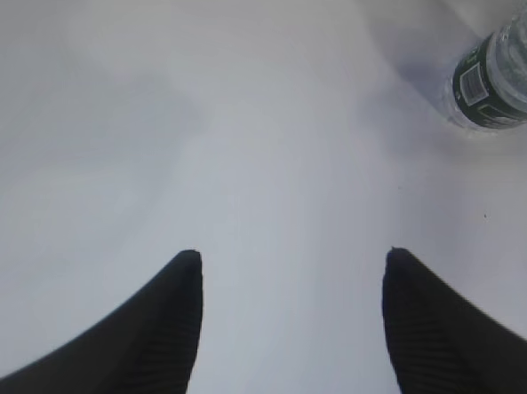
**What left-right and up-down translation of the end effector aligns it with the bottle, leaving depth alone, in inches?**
4.6 inches to the right / 1.2 inches up.

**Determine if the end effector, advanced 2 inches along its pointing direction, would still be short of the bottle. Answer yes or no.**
Yes.

